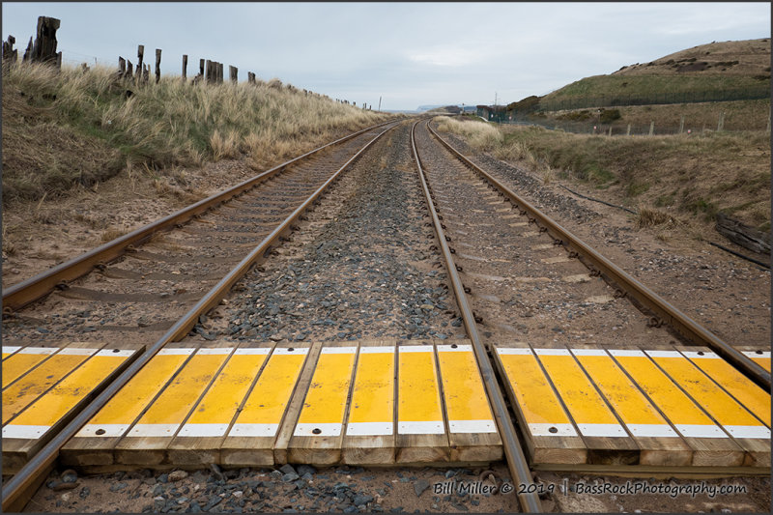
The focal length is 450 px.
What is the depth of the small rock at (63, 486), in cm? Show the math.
Edge pixels: (50, 487), (79, 483)
True size ~ 14.1 cm
Size in the image = sqrt((79 - 50)**2 + (487 - 483)**2) = 29 px
Distance from the camera = focal length * true size / size in the image = 450 * 14.1 / 29 = 218.8 cm
